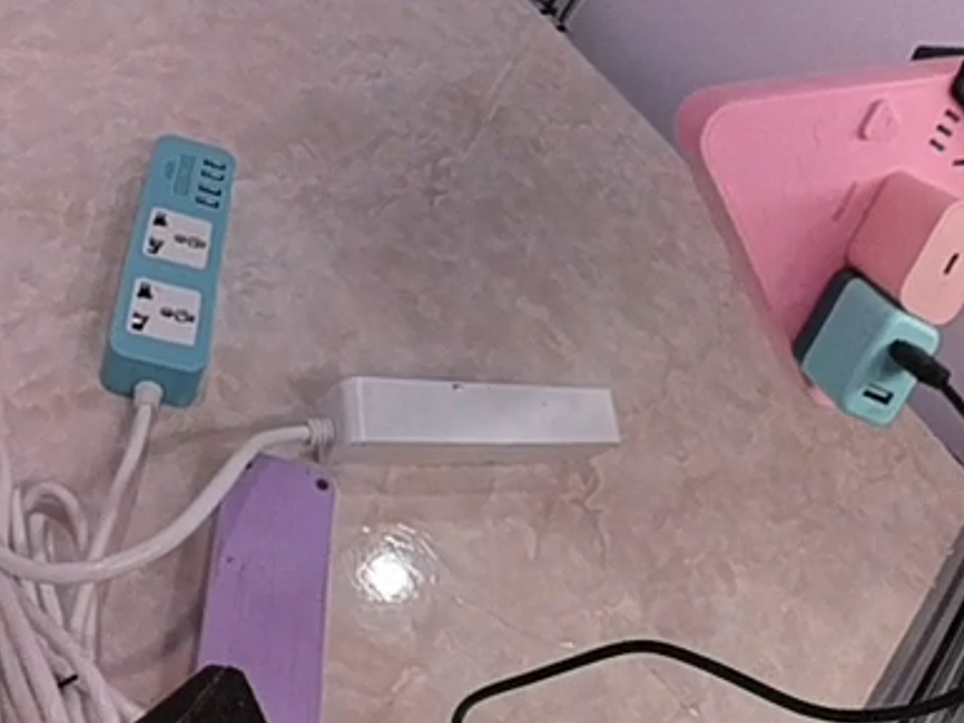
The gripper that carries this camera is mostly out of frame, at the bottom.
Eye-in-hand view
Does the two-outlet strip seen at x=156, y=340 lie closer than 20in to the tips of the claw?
Yes
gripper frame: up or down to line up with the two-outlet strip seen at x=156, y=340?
Down
